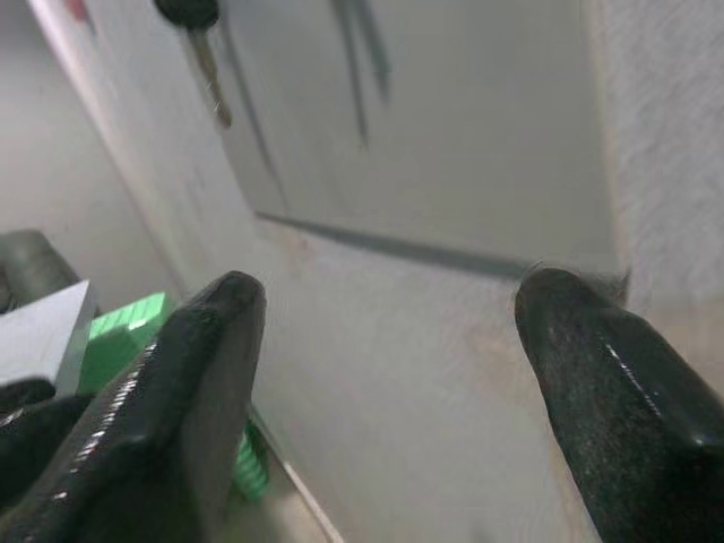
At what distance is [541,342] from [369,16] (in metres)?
0.097

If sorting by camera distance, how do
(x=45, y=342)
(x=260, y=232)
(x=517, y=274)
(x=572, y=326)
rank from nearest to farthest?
(x=572, y=326) → (x=517, y=274) → (x=260, y=232) → (x=45, y=342)

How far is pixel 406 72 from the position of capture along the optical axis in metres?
0.122

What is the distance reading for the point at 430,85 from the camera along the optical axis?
11.6 cm

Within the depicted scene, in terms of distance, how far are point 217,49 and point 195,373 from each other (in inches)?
8.49

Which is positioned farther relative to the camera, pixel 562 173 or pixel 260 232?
pixel 260 232

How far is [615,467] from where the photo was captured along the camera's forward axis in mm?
65

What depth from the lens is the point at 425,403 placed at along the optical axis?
0.216 meters

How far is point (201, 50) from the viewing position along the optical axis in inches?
9.75

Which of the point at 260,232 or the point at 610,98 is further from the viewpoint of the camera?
the point at 260,232

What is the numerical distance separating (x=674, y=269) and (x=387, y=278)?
120 mm

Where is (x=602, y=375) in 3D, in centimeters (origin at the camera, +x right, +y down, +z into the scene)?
(3.5, 1.5, 6.8)

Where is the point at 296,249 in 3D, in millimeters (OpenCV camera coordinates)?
(-41, -14, 283)

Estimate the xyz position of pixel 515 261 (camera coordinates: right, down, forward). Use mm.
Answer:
(39, -3, 118)

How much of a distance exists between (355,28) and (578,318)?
0.338 ft

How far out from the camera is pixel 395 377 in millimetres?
238

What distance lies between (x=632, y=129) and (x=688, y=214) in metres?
0.018

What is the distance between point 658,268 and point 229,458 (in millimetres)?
84

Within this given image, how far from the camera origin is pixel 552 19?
84mm

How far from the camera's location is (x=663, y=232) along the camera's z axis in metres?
0.084

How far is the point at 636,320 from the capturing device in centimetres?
7.3

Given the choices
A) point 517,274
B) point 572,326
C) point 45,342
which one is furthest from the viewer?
point 45,342

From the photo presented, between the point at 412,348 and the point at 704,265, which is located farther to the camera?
the point at 412,348
